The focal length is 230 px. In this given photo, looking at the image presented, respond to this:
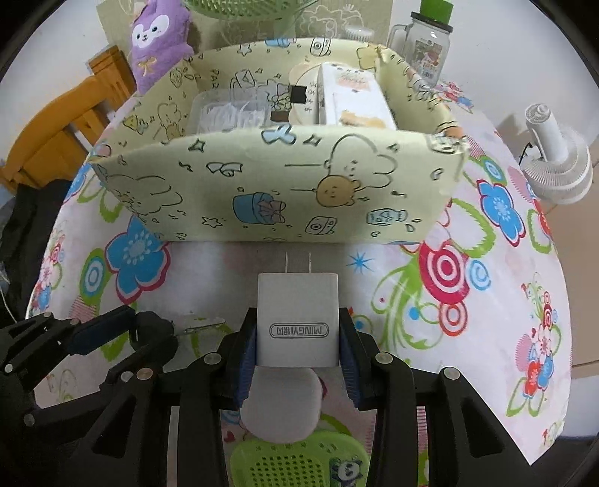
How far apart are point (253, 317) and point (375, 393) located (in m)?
0.07

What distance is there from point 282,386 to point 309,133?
12.5 centimetres

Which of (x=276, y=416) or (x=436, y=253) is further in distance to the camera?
(x=436, y=253)

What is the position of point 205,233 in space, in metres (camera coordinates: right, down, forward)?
(-0.062, -0.015, 0.147)

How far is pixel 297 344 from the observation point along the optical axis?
0.10m

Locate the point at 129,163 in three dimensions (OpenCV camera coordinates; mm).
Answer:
(-79, -44, 81)

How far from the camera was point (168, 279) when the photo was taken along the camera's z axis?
15.8cm

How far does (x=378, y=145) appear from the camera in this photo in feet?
0.25

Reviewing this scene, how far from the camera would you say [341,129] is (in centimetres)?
7.3

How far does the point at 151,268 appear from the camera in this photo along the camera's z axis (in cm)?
16.2

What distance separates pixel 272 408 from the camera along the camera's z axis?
0.11 m

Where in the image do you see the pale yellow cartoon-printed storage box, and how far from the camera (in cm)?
(277, 187), 10.0 cm

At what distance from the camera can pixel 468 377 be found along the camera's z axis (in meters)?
0.12

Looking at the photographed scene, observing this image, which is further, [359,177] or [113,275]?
[113,275]

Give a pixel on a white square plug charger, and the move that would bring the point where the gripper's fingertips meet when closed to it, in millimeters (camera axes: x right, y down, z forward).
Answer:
(298, 318), offset (-1, -8, -28)

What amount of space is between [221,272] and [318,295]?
84mm

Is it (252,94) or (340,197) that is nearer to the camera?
(340,197)

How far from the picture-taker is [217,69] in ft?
0.49

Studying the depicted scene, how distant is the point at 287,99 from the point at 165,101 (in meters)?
0.11
